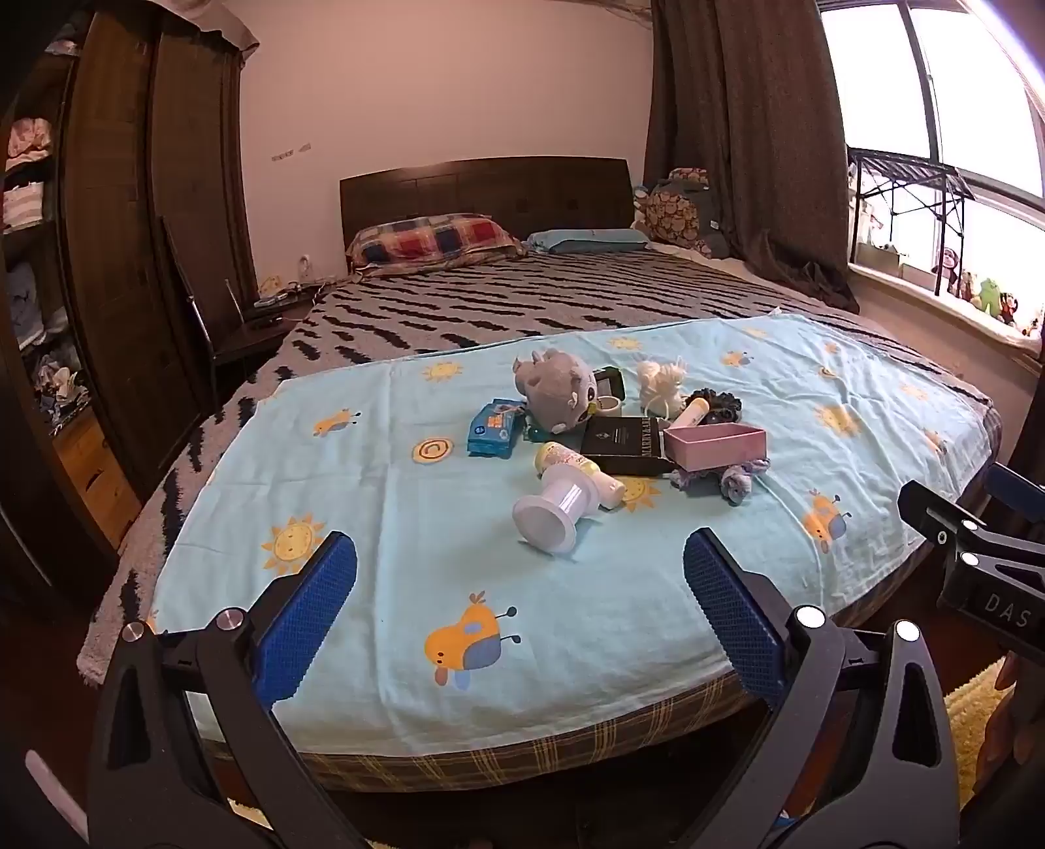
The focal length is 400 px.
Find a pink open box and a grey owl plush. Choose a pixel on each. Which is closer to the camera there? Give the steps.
Pink open box: pixel (716, 445), depth ≈ 29.8 cm
Grey owl plush: pixel (562, 390), depth ≈ 37.6 cm
Compare the depths: 29.8 < 37.6
Closer: pink open box
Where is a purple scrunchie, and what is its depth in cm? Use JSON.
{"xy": [735, 480], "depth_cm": 28.7}
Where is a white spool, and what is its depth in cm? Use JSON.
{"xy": [556, 510], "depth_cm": 25.5}
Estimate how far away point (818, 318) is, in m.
0.785
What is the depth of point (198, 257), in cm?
111.4
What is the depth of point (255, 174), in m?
1.423
